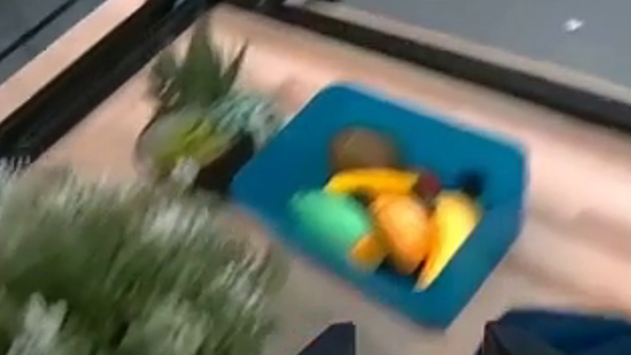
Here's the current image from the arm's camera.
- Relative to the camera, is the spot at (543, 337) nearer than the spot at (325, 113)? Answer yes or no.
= Yes
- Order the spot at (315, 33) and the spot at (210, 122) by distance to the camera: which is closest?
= spot at (210, 122)
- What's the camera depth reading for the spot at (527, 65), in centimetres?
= 54.2
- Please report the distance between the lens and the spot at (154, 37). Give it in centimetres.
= 77.5
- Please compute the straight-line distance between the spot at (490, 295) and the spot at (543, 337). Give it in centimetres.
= 6.3
